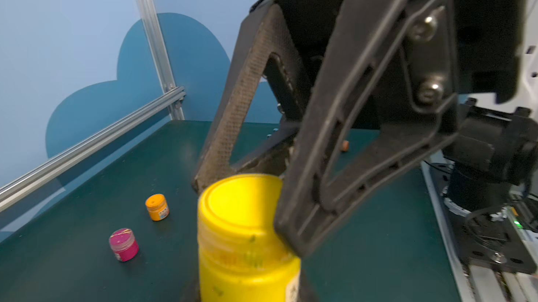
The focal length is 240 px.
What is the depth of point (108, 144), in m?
0.629
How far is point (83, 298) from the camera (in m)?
0.326
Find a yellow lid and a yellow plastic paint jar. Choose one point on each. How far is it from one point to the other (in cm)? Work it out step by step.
Yellow lid: pixel (240, 242), depth ≈ 6.1 cm
Yellow plastic paint jar: pixel (247, 263), depth ≈ 6.2 cm
Offset in the image plane ≈ 0.6 cm
Depth offset = 6.2 - 6.1 = 0.1 cm
Total distance = √(offset in the image plane² + depth offset²) = √(0.6² + 0.1²) = 0.6 cm
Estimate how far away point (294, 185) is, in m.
0.064
